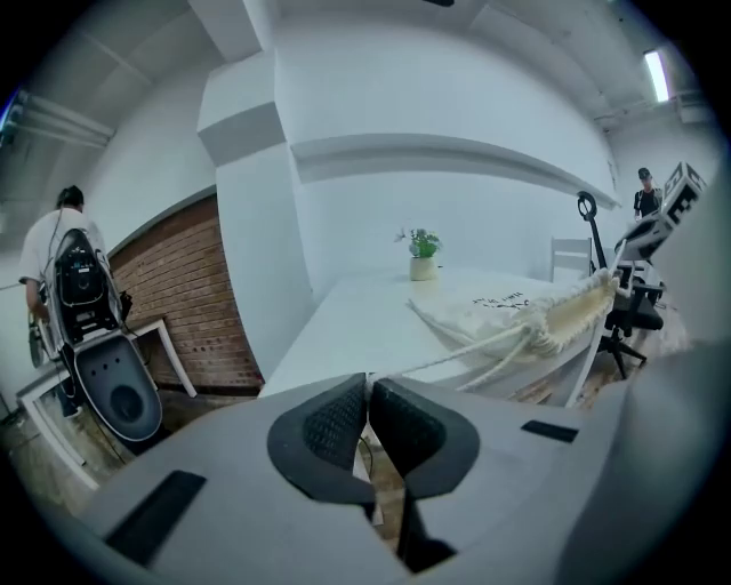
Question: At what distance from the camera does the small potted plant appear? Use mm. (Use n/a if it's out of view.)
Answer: 559

